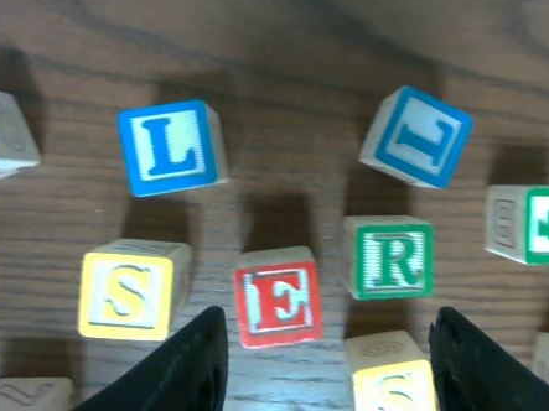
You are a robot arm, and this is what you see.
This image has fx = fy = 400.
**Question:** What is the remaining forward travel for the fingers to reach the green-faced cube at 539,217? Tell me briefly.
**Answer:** Something like 0.065 m.

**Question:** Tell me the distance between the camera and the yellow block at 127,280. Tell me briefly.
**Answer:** 0.140 m from the camera.

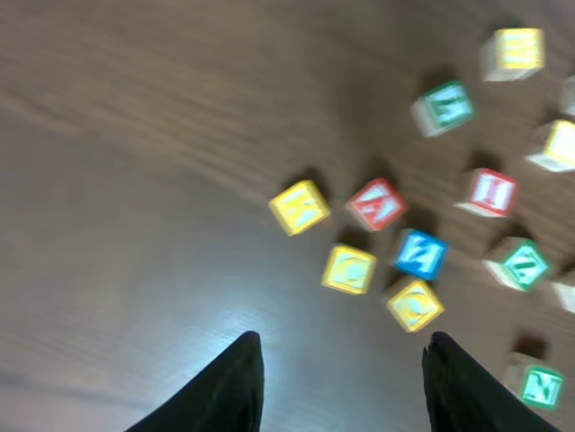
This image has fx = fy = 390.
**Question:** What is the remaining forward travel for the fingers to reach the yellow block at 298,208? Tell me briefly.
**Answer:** Something like 0.188 m.

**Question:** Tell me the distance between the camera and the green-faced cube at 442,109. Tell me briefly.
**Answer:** 0.293 m from the camera.

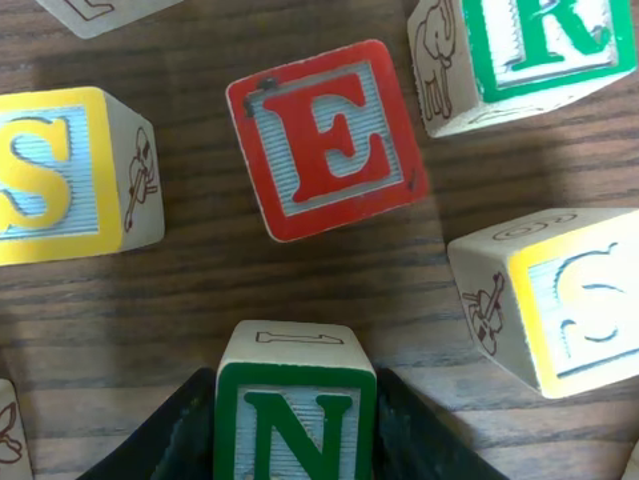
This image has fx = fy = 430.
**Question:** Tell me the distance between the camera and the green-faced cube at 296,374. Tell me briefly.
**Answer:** 0.079 m from the camera.

